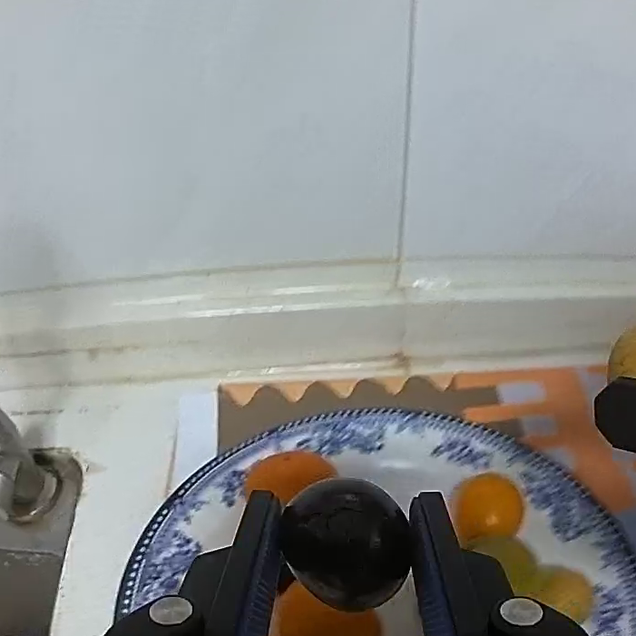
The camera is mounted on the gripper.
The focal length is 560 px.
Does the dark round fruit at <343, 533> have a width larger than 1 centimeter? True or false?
True.
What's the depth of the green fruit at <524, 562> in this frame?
19.0 centimeters.
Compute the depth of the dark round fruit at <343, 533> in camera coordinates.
10.8 centimeters.
